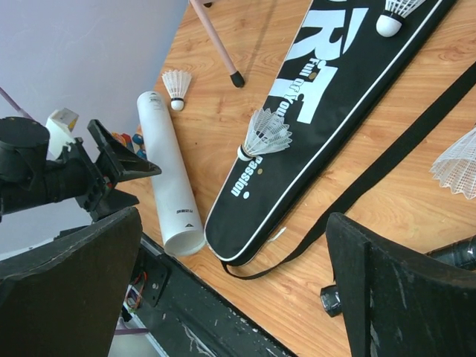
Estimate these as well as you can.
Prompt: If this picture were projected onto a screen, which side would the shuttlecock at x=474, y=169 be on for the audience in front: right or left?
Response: right

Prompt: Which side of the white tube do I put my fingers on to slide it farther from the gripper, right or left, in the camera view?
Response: right

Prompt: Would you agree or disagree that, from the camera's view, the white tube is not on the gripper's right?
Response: agree

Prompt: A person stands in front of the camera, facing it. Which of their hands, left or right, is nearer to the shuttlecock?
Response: left

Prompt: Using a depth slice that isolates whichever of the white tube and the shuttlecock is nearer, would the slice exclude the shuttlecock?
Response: no

